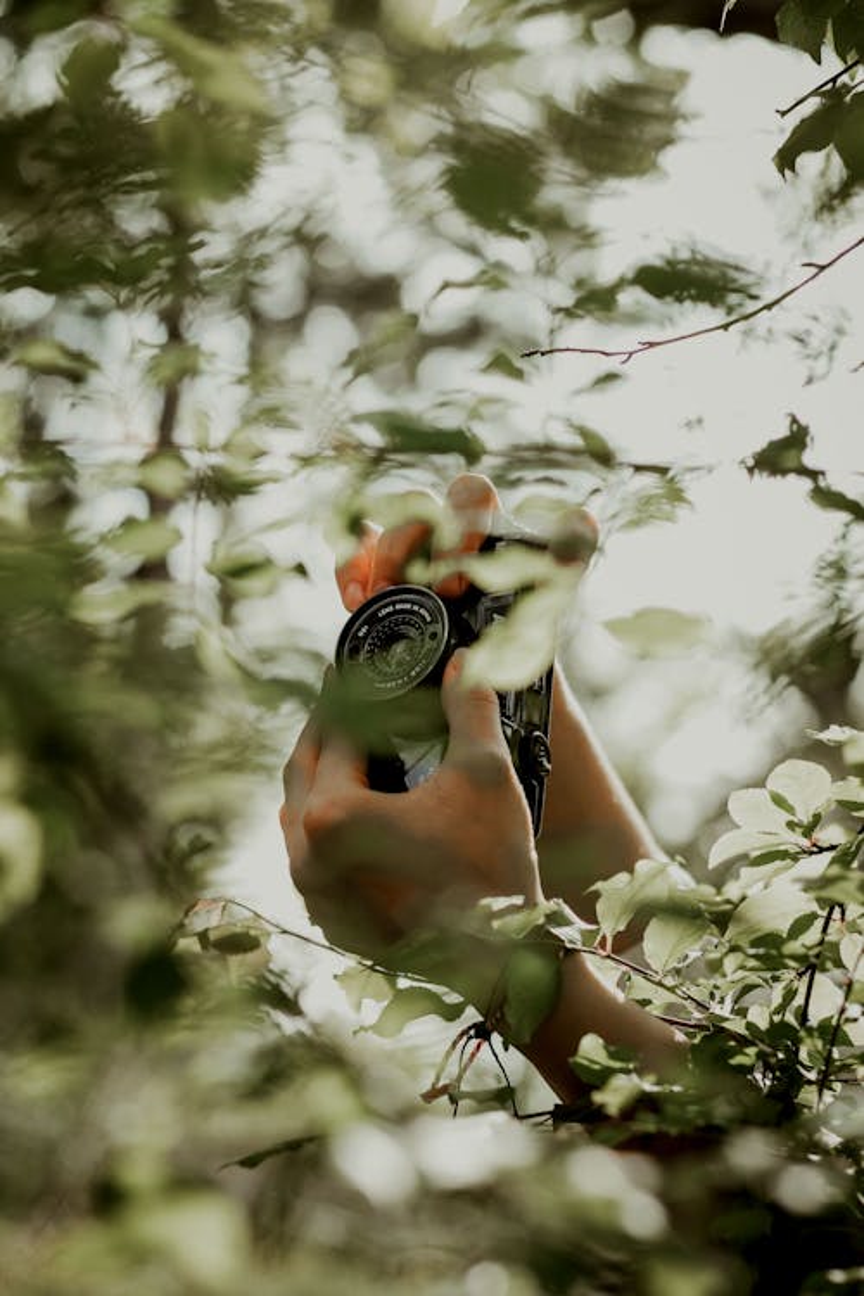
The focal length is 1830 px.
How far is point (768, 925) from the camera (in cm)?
77.6
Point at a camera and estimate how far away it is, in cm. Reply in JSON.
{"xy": [415, 673], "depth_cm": 94.7}
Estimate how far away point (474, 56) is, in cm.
88.6
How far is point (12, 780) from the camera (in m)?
0.609
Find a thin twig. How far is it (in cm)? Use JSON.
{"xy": [329, 947], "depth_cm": 81.5}
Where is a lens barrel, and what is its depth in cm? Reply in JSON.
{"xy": [396, 643], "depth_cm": 96.3}
